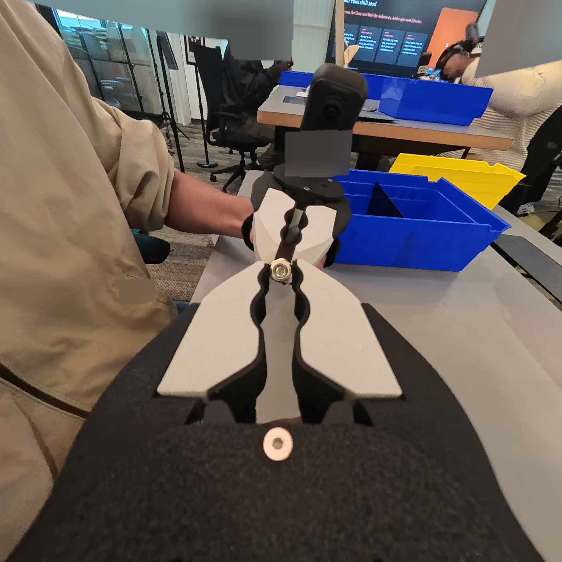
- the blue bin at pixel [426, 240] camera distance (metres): 0.38
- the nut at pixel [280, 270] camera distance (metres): 0.15
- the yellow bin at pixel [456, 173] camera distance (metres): 0.57
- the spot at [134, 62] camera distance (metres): 3.35
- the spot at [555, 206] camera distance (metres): 2.52
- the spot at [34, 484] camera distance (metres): 0.20
